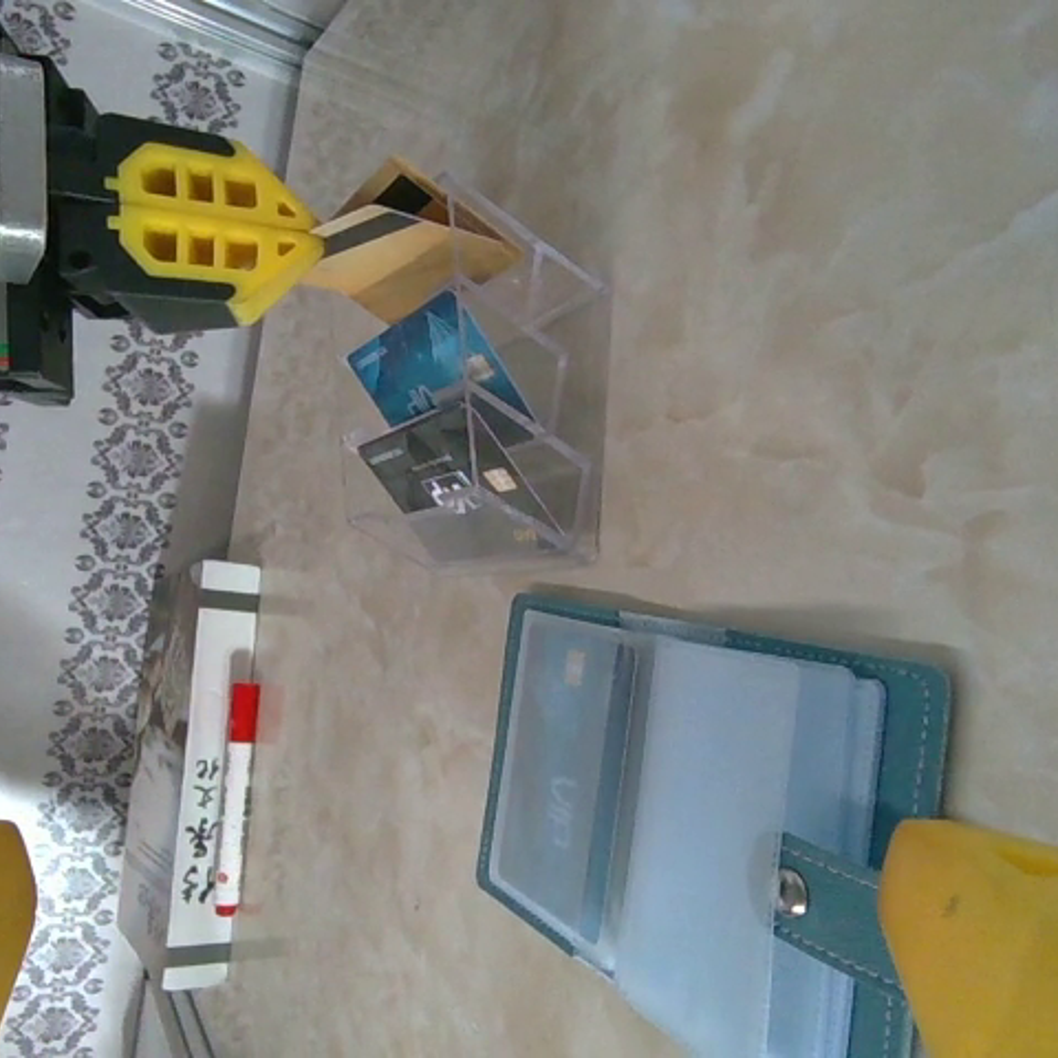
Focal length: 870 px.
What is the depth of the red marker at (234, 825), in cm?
54.3
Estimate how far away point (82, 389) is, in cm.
68.5
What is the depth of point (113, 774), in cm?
71.8
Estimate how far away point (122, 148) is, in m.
0.244
